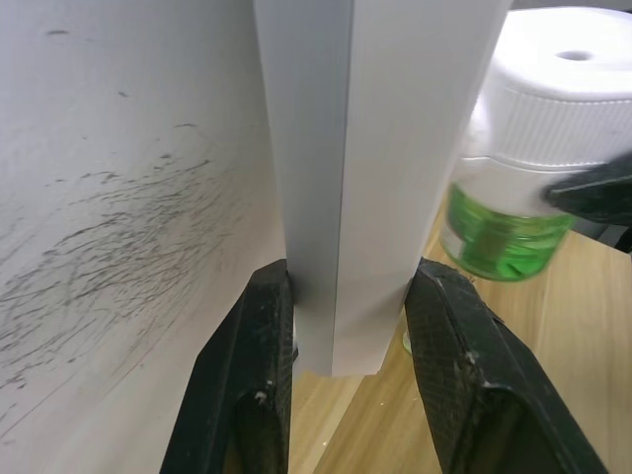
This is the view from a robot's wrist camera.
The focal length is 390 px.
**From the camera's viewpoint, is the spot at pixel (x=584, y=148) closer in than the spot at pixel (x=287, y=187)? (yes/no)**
No.

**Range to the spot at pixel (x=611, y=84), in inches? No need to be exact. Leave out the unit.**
4

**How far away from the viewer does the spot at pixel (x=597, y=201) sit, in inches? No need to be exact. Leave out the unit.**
4

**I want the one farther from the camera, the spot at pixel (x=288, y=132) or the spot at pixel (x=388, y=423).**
spot at pixel (x=388, y=423)

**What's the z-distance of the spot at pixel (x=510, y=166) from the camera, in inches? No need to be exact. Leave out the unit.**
4

